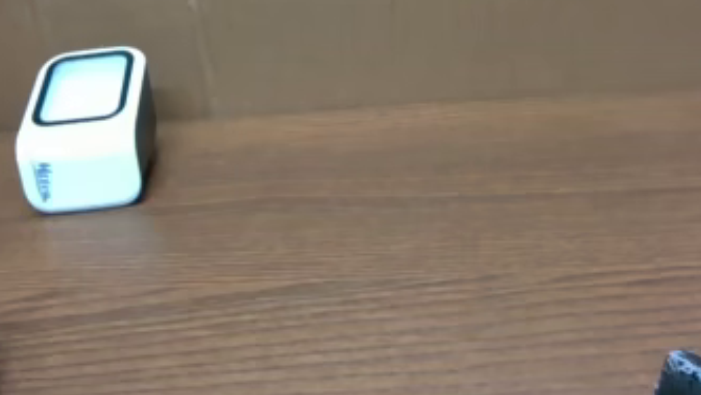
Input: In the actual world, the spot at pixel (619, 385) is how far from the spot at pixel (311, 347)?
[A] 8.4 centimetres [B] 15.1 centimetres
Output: [B]
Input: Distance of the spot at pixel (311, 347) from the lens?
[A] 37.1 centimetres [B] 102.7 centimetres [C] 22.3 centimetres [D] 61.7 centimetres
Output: [A]
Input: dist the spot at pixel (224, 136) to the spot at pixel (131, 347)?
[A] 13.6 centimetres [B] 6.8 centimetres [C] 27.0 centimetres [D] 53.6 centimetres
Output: [C]
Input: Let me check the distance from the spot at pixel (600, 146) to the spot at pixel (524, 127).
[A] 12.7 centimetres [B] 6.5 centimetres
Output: [B]
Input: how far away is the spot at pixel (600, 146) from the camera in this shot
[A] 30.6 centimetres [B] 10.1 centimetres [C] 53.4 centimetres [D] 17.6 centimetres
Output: [C]
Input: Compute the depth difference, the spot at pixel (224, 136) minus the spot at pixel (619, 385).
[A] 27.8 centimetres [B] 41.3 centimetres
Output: [A]
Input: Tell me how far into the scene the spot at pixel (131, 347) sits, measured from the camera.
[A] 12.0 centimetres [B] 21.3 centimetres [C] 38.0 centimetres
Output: [C]
